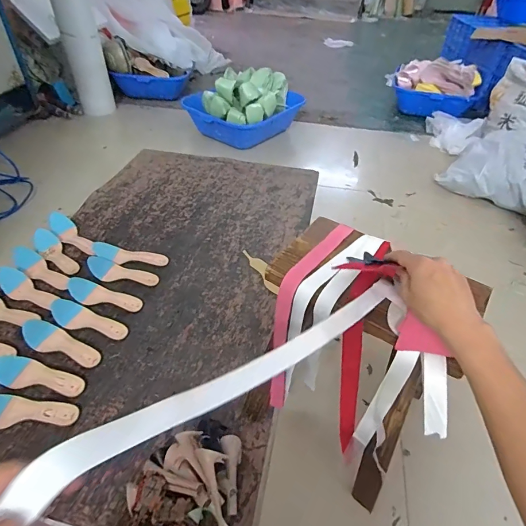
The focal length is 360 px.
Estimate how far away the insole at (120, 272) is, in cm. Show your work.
Edge pixels: (86, 263), (157, 284)
Actual span ≈ 23.2 cm
Apparent span = sqrt((157 - 86)^2 + (284 - 263)^2) = 74 px
Depth = focal length * actual span / apparent span = 360 * 23.2 / 74 = 112.9 cm
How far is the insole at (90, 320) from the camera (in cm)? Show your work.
Edge pixels: (51, 304), (125, 337)
Actual span ≈ 22.6 cm
Apparent span = sqrt((125 - 51)^2 + (337 - 304)^2) = 81 px
Depth = focal length * actual span / apparent span = 360 * 22.6 / 81 = 100.4 cm
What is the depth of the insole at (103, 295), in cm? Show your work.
Edge pixels: (67, 285), (139, 310)
Actual span ≈ 22.9 cm
Apparent span = sqrt((139 - 67)^2 + (310 - 285)^2) = 76 px
Depth = focal length * actual span / apparent span = 360 * 22.9 / 76 = 108.5 cm
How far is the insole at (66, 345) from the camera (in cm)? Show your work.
Edge pixels: (21, 330), (101, 356)
Actual span ≈ 22.1 cm
Apparent span = sqrt((101 - 21)^2 + (356 - 330)^2) = 84 px
Depth = focal length * actual span / apparent span = 360 * 22.1 / 84 = 94.7 cm
